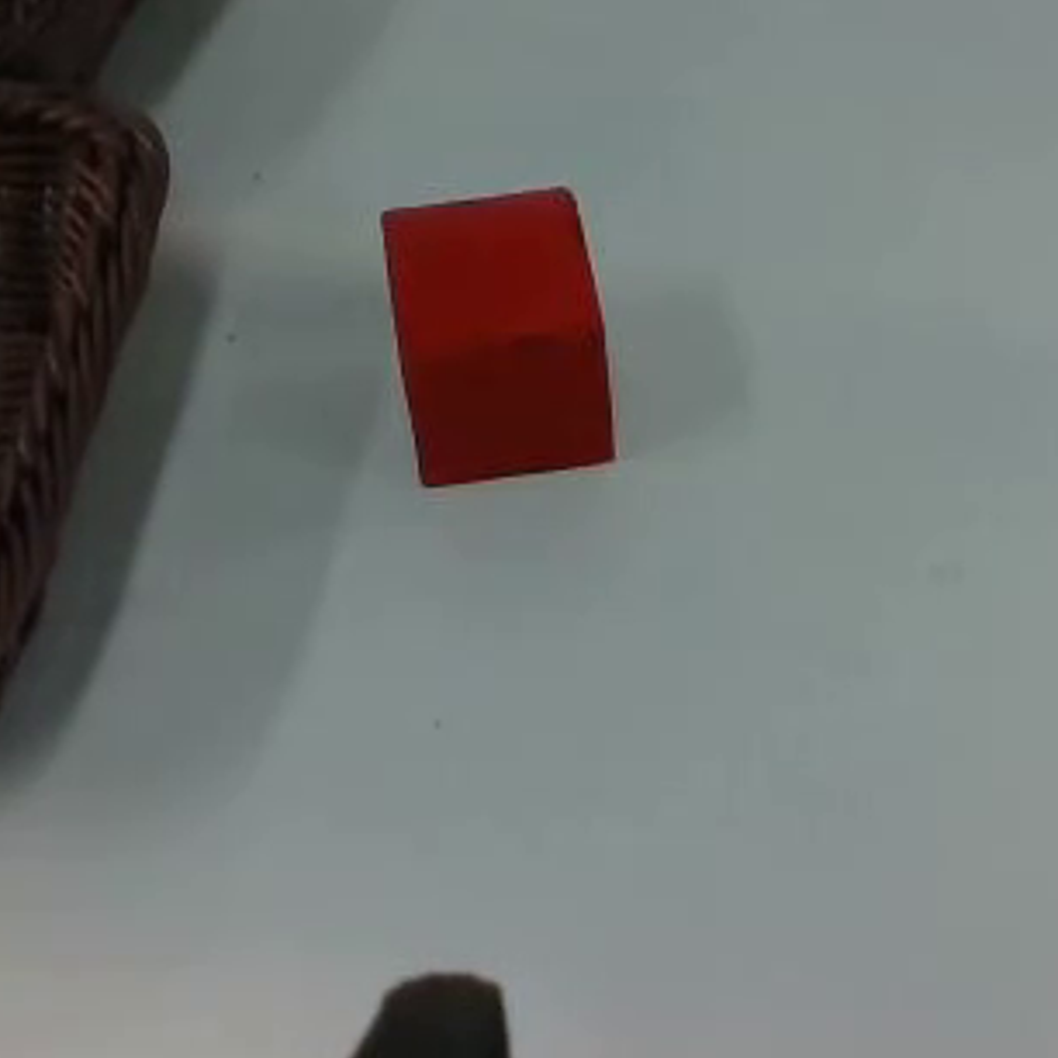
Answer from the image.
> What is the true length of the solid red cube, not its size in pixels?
Around 0.067 meters
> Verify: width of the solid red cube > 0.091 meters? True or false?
False
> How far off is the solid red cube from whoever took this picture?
Around 0.478 meters
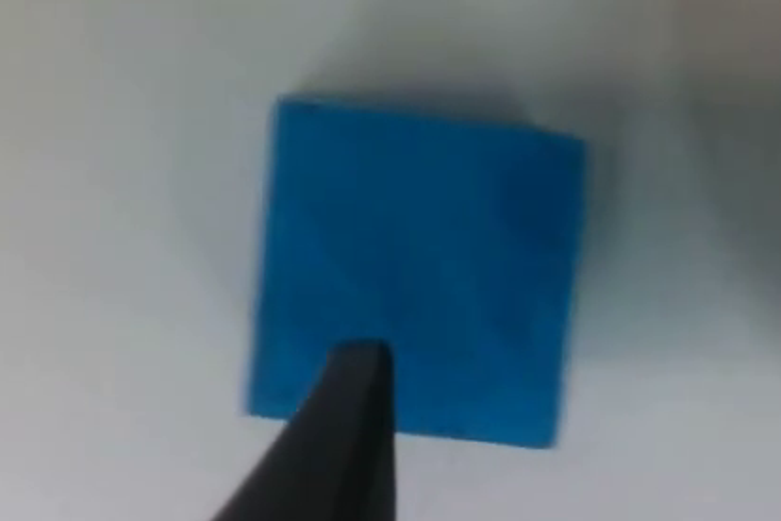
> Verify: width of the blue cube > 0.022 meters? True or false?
True
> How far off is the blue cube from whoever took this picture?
Around 0.180 meters
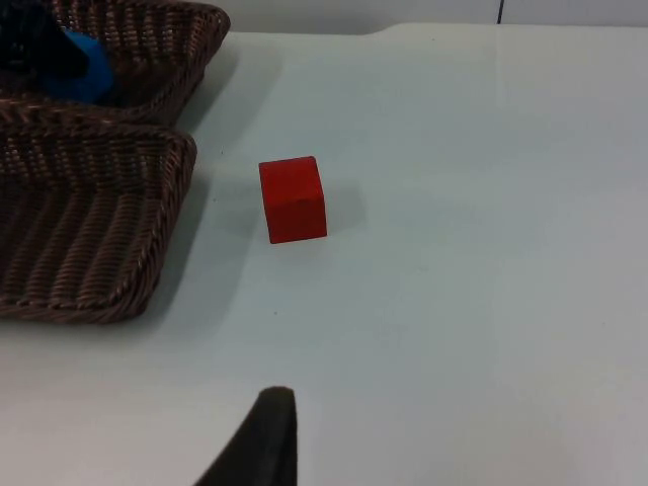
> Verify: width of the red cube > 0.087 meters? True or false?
False
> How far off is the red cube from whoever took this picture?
Around 0.478 meters
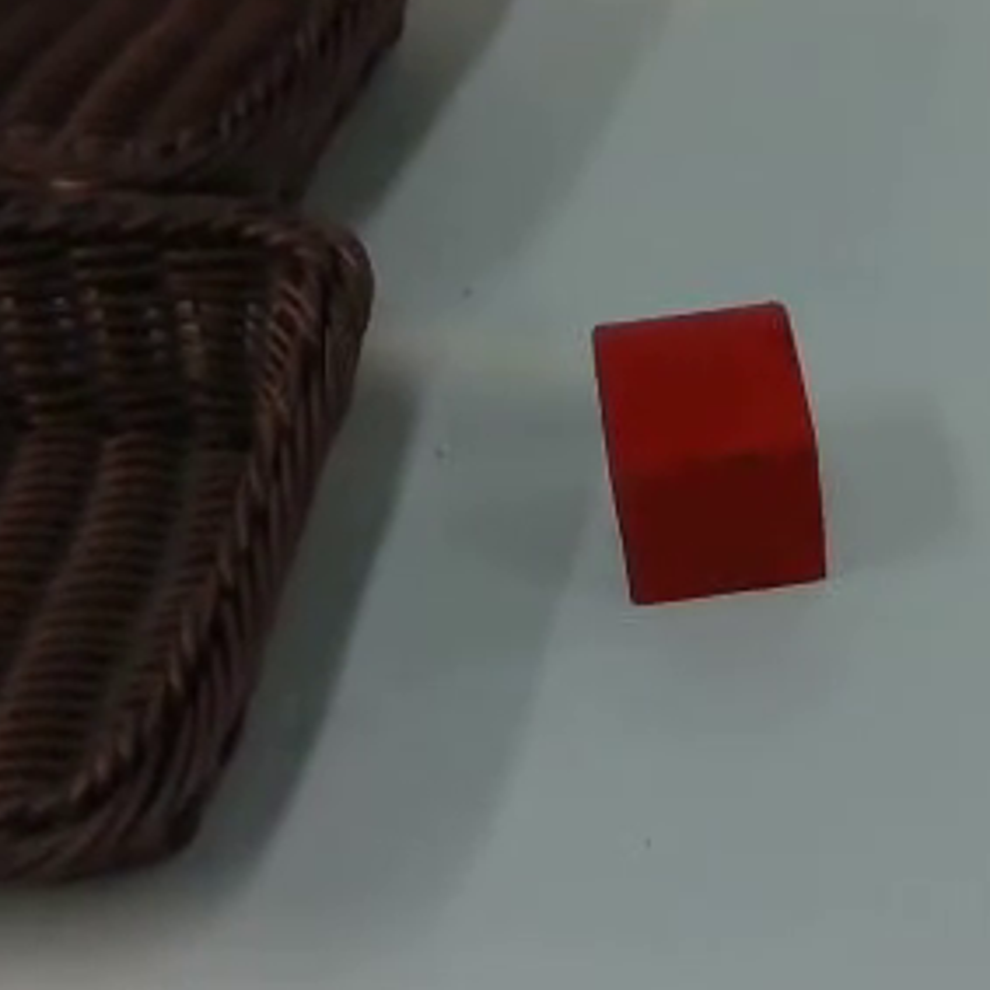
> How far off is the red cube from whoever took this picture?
Around 0.477 meters
